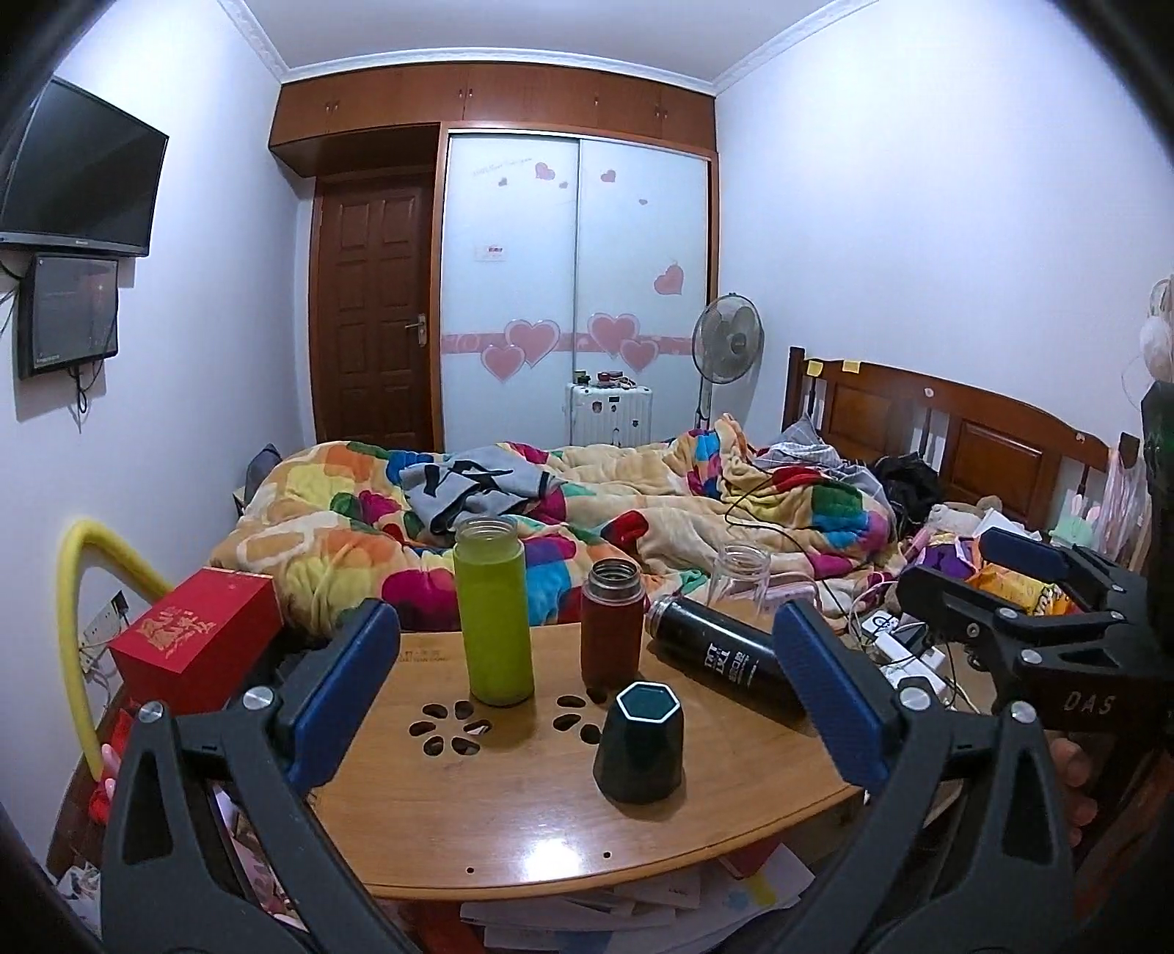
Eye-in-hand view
Prompt: Which of the black bottle @ [698, 637] or the green bottle @ [486, 555] would a right-to-left scan of the image pass over first?
(A) the black bottle (B) the green bottle
Response: A

Prompt: If this photo were mirrored left-to-right, would the black bottle @ [698, 637] then appear to the right of the green bottle @ [486, 555]?
(A) no (B) yes
Response: A

